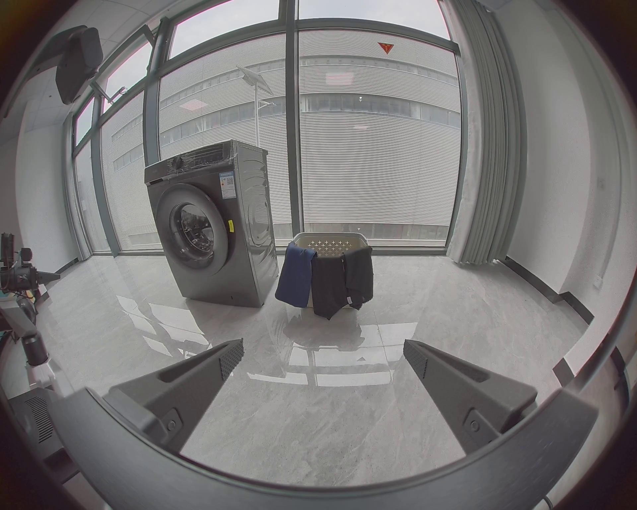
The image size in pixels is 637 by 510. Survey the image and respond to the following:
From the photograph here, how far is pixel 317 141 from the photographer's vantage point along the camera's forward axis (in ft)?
3.98

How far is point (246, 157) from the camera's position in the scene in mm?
672

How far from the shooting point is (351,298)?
0.78 meters

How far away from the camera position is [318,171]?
1.31m

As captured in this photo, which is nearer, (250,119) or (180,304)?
(180,304)

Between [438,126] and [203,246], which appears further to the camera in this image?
[438,126]

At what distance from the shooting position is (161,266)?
1.38 meters

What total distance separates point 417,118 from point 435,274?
1.28 meters

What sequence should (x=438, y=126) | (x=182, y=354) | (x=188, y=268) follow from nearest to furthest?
(x=182, y=354)
(x=188, y=268)
(x=438, y=126)

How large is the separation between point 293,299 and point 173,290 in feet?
3.25

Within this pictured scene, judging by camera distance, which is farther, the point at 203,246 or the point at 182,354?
the point at 203,246

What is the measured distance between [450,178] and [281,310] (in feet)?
5.75

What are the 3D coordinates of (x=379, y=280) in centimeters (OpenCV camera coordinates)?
(41.6, 17.8, 114.4)

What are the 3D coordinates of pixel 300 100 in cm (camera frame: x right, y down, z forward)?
(-14.3, -120.8, 106.4)

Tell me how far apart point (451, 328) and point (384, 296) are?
1.374ft

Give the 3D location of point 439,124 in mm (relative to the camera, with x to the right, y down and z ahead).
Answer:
(1032, -1116, 1058)

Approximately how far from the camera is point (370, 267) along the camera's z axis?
739mm

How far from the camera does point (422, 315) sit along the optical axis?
816 mm

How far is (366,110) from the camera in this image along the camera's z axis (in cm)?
107.8

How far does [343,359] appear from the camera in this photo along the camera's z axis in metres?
0.63

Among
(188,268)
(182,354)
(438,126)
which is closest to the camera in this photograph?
(182,354)

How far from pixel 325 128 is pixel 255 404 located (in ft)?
5.52

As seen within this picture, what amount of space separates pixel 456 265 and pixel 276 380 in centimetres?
160.5
